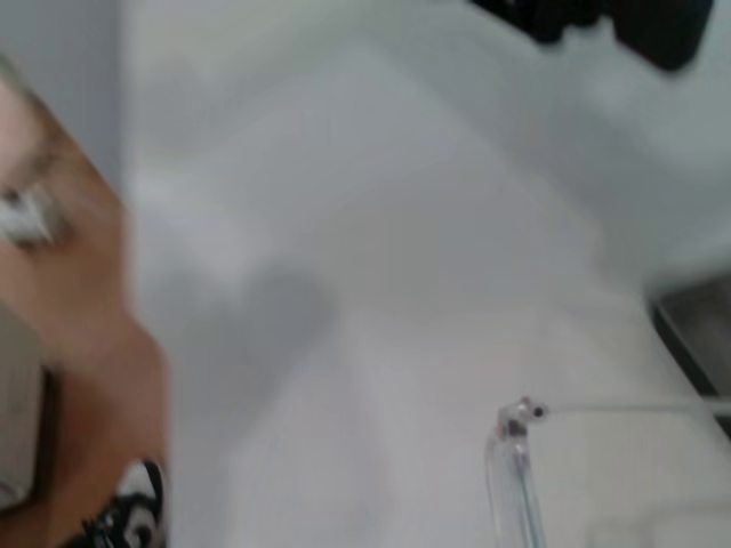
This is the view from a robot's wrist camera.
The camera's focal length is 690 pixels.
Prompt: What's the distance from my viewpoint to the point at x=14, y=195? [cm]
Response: 141.5

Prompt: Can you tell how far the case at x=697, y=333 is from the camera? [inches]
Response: 12.3

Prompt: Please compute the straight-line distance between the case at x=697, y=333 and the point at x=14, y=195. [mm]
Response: 1419

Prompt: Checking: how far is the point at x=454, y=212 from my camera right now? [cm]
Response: 41.0

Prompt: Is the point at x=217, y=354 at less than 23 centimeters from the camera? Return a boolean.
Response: false

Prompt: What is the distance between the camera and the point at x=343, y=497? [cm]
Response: 31.5

